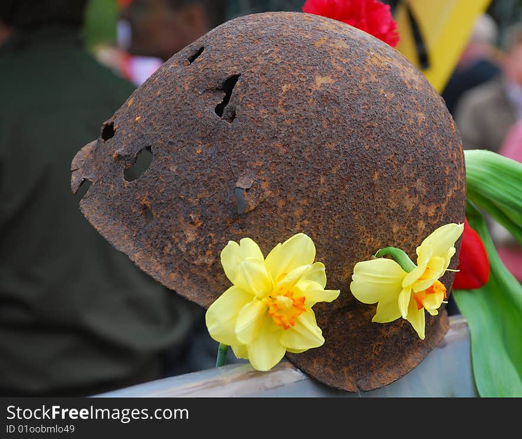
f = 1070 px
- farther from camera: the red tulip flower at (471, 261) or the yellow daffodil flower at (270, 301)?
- The red tulip flower.
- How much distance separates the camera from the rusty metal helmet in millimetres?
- 683 millimetres.
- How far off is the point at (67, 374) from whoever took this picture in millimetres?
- 1011 millimetres.
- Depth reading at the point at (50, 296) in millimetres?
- 1001 millimetres.
